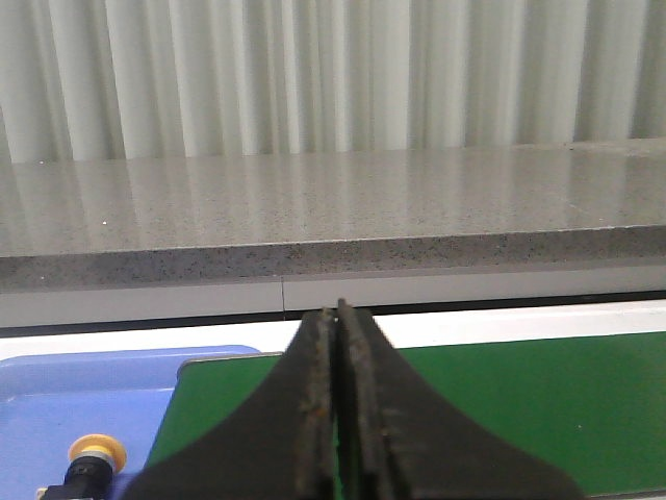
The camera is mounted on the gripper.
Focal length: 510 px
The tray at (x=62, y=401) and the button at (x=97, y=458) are 14 cm apart.
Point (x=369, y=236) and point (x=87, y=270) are 31 cm apart.
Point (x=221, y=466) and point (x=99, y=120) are 118 cm apart.
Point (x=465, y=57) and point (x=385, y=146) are 24 cm apart.
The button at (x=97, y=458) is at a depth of 35 cm.
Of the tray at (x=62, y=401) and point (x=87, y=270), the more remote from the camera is point (x=87, y=270).
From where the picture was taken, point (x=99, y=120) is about 110 cm away.
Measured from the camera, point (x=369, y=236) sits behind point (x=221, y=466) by 51 cm.
